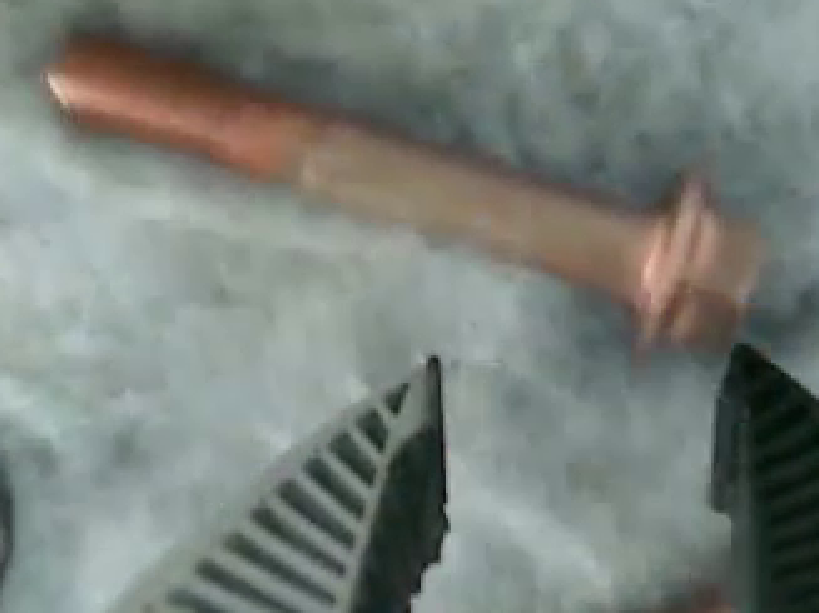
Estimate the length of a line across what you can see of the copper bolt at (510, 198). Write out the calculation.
True size ≈ 8.2 cm
Edges: (83, 35), (752, 291)
Size in pixels = √((752 - 83)² + (291 - 35)²) = 716 px
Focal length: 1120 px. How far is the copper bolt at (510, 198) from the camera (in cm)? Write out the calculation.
Depth = focal length × true size / size in pixels = 1120 × 8.2 / 716 = 12.8 cm
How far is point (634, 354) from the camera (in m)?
0.136
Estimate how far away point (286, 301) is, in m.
0.137
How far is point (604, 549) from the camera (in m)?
0.141
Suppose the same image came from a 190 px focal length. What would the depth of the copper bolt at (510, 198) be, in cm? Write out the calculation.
Depth = focal length × true size / size in pixels = 190 × 8.2 / 716 = 2.2 cm
